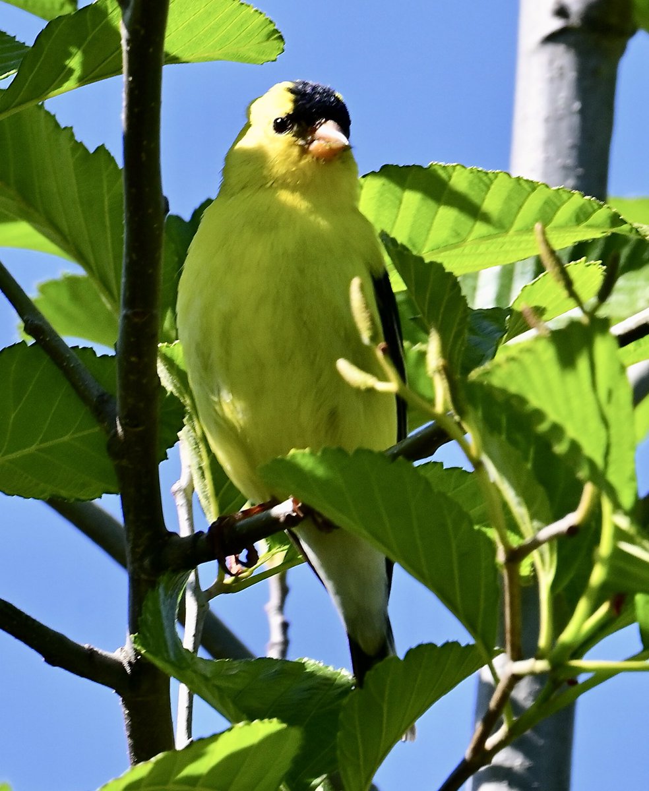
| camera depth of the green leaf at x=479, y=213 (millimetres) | 322 |
